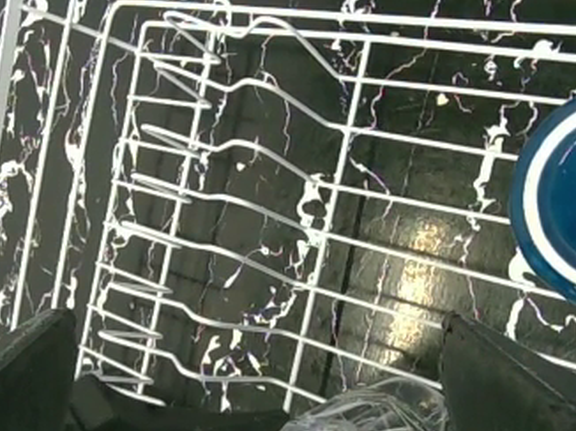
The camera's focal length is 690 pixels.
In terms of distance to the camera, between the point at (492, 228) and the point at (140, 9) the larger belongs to the point at (140, 9).
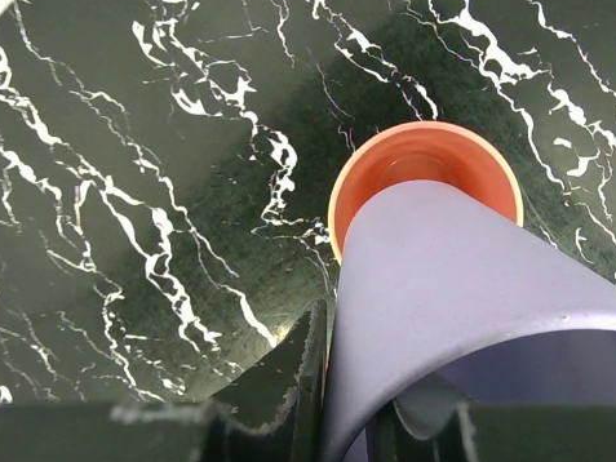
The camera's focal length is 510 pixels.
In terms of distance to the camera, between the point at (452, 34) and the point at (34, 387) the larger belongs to the point at (34, 387).
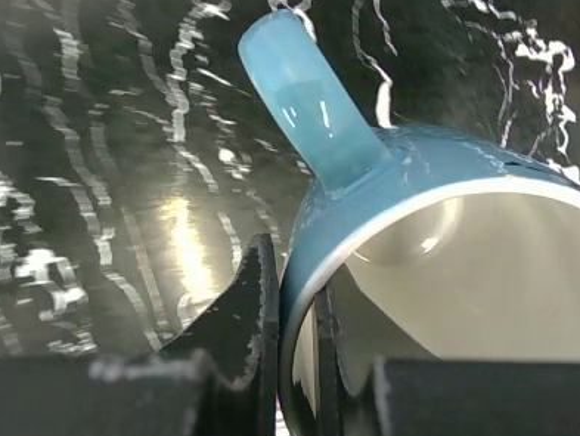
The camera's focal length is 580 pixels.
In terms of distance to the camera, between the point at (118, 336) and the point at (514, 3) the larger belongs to the point at (118, 336).
